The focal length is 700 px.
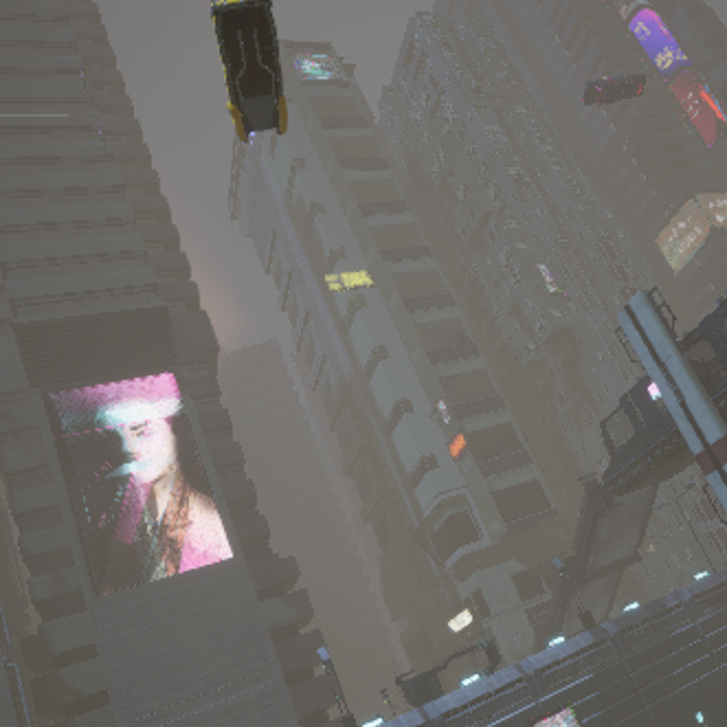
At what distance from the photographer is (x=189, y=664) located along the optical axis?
138ft

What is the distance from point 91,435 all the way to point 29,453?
1540cm

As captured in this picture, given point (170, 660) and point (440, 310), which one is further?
point (440, 310)

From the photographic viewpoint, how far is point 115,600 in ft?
142

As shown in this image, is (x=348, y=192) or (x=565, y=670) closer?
(x=565, y=670)

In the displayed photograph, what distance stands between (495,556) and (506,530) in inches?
182

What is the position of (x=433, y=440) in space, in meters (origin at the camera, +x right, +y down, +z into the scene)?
(6.84, 7.34, 64.36)

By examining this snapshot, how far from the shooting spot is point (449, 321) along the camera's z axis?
2723 inches

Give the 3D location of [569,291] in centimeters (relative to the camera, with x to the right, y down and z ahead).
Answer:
(2160, -722, 7143)

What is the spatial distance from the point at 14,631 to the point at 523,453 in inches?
1673

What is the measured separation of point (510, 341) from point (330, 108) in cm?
3169

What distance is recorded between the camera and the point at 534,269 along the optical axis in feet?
243

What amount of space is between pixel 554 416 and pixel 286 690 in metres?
46.2

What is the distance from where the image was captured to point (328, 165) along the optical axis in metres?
78.7

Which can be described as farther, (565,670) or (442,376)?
(442,376)

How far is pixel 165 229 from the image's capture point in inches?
2497

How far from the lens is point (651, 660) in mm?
36382

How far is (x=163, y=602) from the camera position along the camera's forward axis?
43.7m

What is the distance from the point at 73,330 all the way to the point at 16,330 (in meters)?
3.17

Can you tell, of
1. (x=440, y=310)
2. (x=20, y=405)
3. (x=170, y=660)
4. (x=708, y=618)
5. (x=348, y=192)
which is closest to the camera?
(x=708, y=618)

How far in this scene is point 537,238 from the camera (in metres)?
75.5

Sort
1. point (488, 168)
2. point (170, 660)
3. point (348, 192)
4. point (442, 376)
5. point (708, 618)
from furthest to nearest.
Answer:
1. point (488, 168)
2. point (348, 192)
3. point (442, 376)
4. point (170, 660)
5. point (708, 618)

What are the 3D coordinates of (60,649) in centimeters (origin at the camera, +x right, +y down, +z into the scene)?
(-1803, 1758, 4392)
